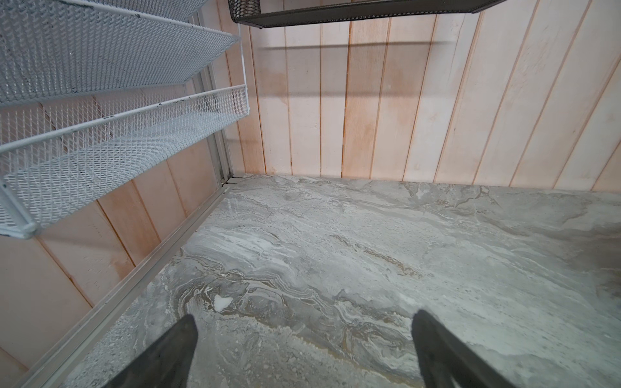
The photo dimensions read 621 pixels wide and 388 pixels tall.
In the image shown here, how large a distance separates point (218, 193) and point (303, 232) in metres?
0.22

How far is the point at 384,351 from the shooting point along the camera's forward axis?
19.2 cm

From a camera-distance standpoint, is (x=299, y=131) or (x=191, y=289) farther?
(x=299, y=131)

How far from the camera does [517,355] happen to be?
186 millimetres

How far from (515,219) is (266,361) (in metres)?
0.40

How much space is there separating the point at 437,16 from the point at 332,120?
0.738ft

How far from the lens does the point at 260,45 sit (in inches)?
16.41

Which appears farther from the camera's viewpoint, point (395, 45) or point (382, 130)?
point (382, 130)

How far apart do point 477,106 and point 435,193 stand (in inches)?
6.48

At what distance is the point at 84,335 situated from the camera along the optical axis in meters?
0.22

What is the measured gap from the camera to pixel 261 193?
0.43m

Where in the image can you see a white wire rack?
(101, 134)

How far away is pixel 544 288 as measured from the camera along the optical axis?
237 millimetres

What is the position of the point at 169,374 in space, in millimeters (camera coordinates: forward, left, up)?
(75, 47, -58)

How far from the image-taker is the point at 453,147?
0.43 m

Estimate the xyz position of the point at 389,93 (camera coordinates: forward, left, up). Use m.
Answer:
(0.412, -0.159, 0.183)

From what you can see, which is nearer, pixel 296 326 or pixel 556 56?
pixel 296 326

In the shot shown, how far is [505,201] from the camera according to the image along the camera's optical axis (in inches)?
14.59
